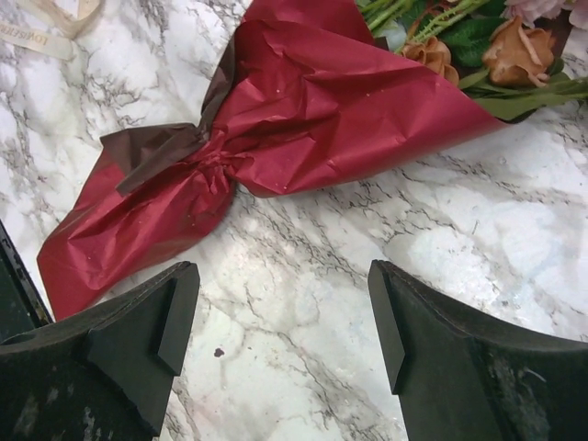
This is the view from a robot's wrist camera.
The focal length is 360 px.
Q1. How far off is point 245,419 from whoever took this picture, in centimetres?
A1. 29.9 centimetres

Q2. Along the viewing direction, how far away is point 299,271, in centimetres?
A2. 29.9 centimetres

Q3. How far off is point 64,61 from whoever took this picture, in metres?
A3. 0.418 metres

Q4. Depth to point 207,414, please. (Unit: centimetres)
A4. 31.0 centimetres

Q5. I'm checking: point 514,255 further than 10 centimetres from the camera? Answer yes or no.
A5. yes

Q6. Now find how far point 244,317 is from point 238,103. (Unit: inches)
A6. 6.9 inches

